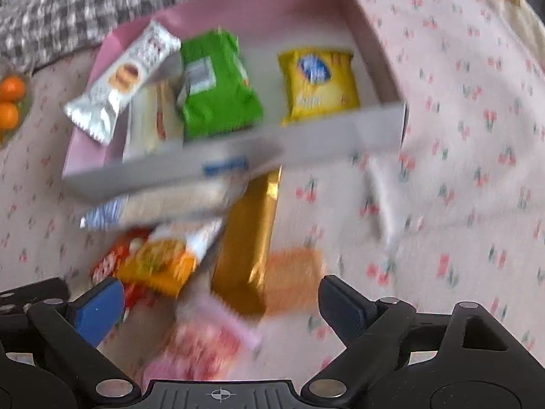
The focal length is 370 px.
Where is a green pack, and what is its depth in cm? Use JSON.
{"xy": [216, 85], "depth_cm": 25.3}
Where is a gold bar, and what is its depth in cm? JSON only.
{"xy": [250, 237], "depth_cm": 20.6}
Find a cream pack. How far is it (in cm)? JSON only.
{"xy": [155, 115], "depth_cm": 29.5}
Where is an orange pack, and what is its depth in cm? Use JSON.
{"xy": [162, 262], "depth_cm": 20.8}
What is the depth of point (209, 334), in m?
0.174
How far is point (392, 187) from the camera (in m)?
0.219
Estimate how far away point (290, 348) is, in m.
0.194
